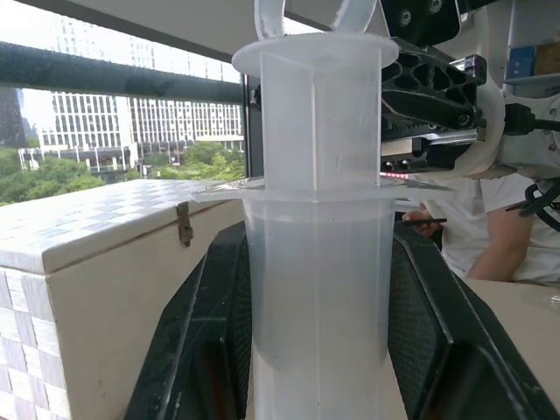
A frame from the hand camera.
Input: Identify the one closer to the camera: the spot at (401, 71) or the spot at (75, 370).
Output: The spot at (401, 71)
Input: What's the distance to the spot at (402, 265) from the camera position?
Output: Approx. 7.5 centimeters
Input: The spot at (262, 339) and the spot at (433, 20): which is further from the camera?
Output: The spot at (433, 20)
